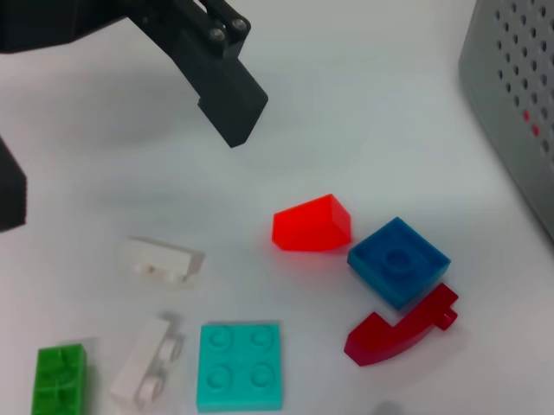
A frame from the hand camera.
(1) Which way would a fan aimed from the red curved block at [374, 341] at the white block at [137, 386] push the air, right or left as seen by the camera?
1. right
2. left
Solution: 2.
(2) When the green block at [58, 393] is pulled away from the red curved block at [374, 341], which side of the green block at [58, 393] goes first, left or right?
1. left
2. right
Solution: 1.
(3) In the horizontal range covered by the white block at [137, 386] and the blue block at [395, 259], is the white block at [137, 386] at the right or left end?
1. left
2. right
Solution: 1.
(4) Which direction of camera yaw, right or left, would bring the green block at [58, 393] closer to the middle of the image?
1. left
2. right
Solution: 1.
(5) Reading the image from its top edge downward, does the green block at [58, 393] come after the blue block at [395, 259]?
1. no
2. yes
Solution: 2.
